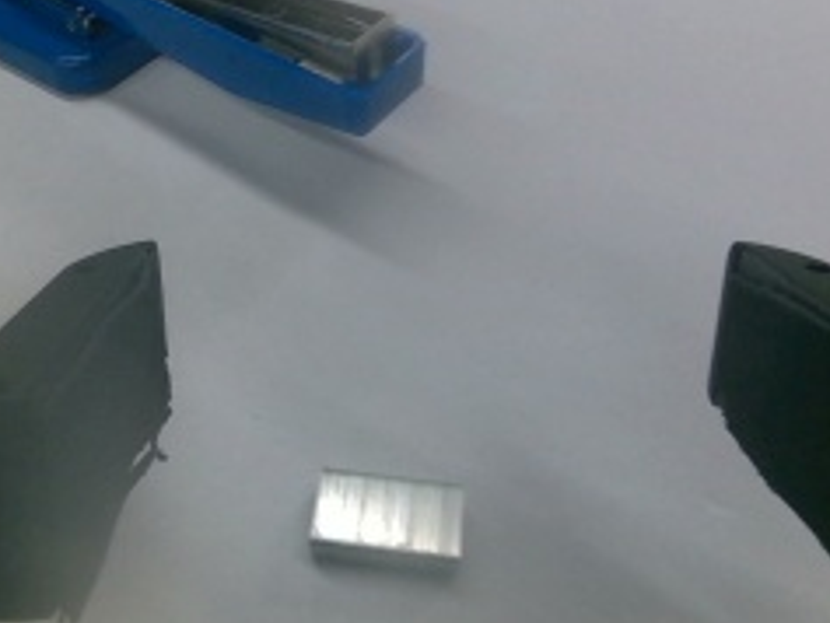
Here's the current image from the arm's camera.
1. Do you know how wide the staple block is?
13 millimeters
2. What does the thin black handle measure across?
not in the image
